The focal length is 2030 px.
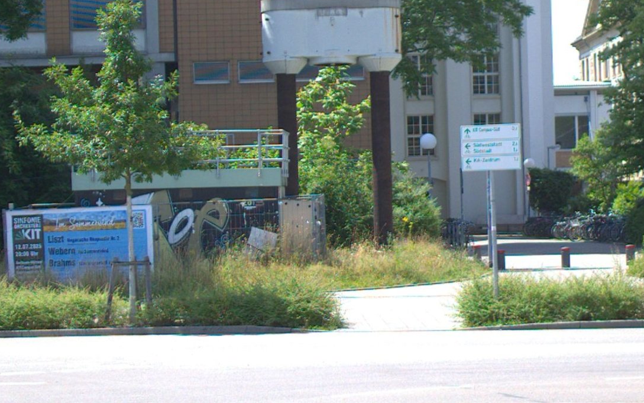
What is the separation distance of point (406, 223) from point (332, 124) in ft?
34.3

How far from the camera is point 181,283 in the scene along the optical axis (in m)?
42.8

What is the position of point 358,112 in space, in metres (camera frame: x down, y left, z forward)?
(-2.75, -1.12, 62.85)

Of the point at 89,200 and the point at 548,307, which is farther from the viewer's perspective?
the point at 89,200

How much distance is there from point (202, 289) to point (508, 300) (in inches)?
216

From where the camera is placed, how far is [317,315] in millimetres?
34402

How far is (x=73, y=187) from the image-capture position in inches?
2080

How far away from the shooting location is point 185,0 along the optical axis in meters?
73.2

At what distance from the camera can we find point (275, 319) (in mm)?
34676

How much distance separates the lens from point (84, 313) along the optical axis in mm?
35543

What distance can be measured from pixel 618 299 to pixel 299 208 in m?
14.1

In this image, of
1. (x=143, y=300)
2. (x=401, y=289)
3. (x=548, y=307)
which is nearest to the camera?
(x=548, y=307)

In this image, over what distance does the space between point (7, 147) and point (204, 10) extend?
25.7 meters

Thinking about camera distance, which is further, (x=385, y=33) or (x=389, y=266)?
(x=385, y=33)

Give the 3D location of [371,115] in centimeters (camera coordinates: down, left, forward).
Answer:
(-263, -152, 6254)

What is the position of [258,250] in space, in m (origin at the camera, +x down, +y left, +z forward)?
(1.07, 1.39, 44.53)

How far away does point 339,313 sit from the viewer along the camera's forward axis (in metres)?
34.7

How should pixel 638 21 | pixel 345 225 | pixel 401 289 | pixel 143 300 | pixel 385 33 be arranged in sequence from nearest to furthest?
pixel 143 300 → pixel 401 289 → pixel 385 33 → pixel 345 225 → pixel 638 21

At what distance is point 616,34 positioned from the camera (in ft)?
240

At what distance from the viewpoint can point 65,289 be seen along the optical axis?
119ft

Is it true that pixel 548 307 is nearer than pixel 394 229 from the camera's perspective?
Yes

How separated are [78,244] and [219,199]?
3.33 m

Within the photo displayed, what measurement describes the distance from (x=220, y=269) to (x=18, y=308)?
8.57 meters
